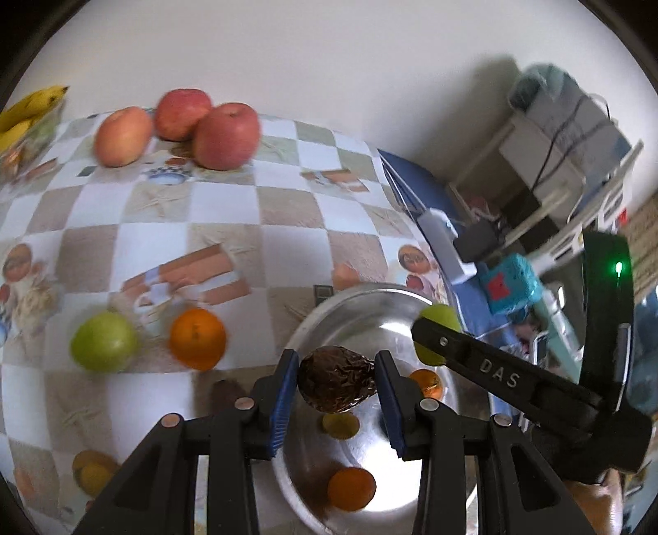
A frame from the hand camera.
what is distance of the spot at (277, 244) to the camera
about 21.7 cm
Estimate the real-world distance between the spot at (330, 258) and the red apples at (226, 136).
about 16.3 cm
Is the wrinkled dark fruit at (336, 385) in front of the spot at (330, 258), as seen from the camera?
yes
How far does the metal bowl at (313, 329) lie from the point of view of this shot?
about 17.1 cm
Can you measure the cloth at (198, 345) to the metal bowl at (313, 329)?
about 7.7 cm
